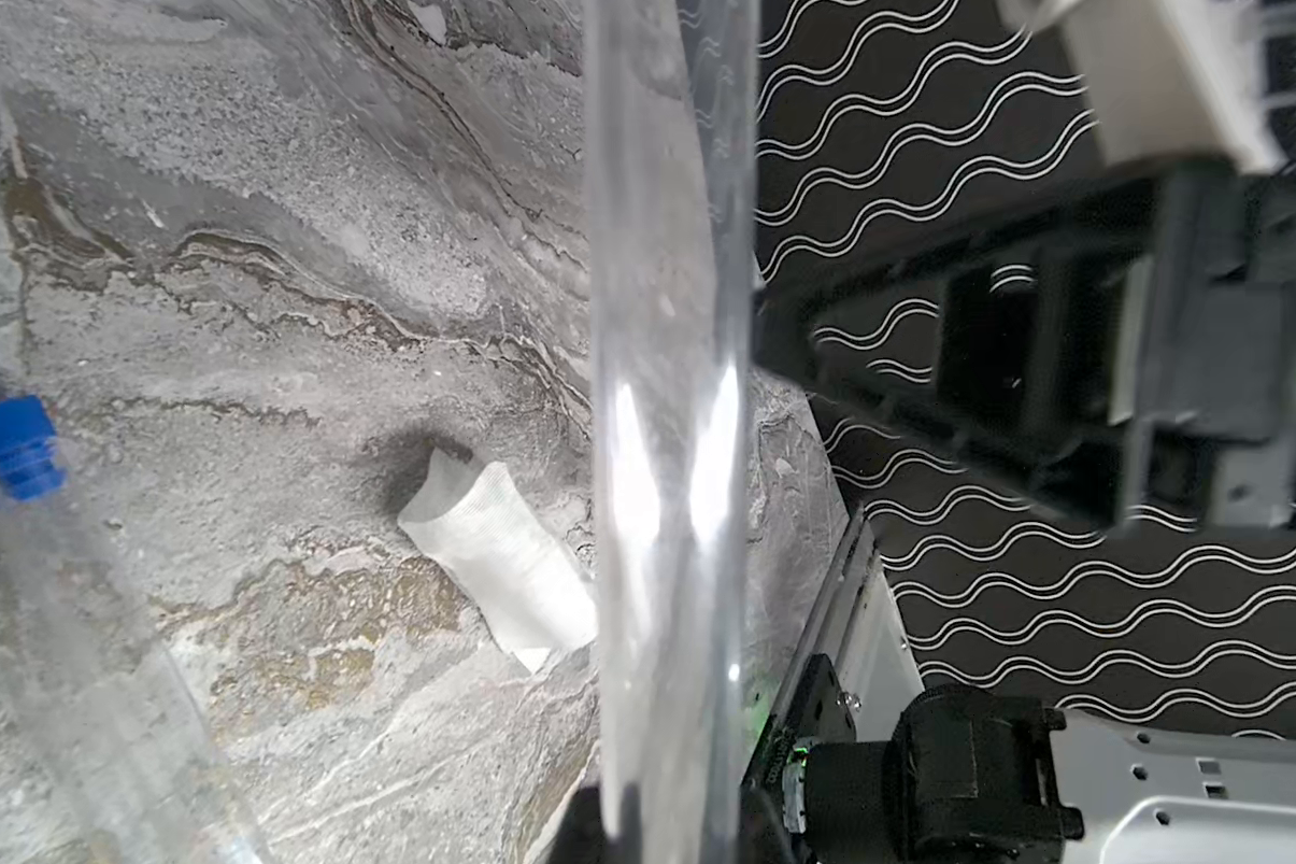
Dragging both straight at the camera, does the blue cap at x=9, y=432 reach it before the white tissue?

yes

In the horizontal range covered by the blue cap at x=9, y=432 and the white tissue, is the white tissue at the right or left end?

right

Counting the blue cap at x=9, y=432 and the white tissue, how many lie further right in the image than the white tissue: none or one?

none

